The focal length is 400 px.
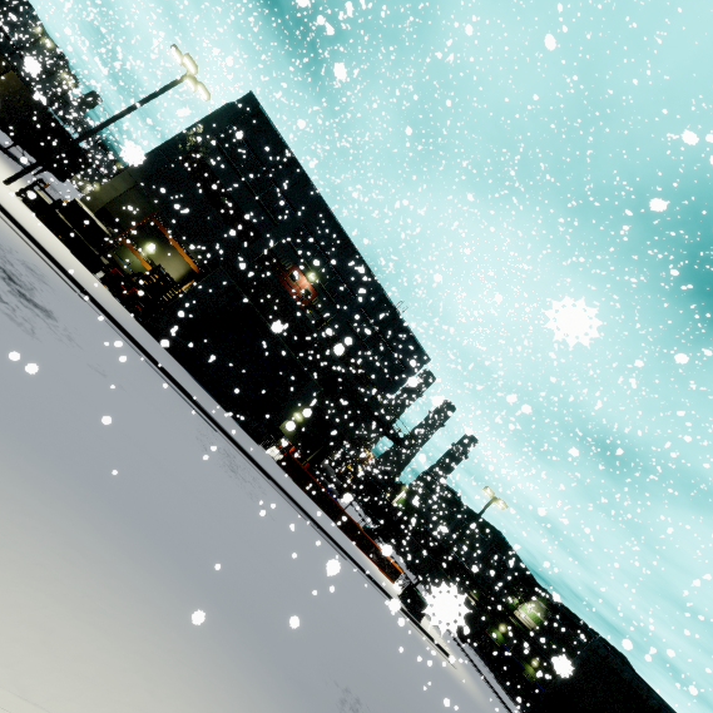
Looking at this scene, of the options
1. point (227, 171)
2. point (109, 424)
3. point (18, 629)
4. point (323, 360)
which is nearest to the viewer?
point (18, 629)

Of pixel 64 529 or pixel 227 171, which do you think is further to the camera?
pixel 227 171

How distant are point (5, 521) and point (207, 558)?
13.6ft

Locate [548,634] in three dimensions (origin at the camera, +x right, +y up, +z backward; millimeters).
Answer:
(31571, -45818, -65622)

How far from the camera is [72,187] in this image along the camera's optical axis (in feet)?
225

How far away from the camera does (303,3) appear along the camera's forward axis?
2918mm

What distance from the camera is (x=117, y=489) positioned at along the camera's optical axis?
23.0ft

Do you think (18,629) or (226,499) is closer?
(18,629)

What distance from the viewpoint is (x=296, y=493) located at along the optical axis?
22.1 metres

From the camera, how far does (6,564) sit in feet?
13.5

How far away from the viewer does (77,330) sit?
11837mm

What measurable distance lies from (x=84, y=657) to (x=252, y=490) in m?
11.5

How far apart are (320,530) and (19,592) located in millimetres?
18150

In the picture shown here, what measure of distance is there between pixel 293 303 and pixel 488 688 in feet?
114

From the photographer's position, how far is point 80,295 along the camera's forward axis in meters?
15.2

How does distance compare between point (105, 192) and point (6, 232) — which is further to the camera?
point (105, 192)

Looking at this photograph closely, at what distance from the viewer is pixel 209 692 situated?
517 centimetres

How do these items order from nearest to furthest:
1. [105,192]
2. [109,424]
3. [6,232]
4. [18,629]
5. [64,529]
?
1. [18,629]
2. [64,529]
3. [109,424]
4. [6,232]
5. [105,192]

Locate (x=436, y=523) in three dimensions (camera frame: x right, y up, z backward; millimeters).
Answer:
(15275, -31753, -76318)

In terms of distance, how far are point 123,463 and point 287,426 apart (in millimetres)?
4434

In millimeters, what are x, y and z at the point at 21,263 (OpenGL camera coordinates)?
(-9939, 2759, -12159)

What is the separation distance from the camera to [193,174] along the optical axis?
27.5 m

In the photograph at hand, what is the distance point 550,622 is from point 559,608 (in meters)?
3.10
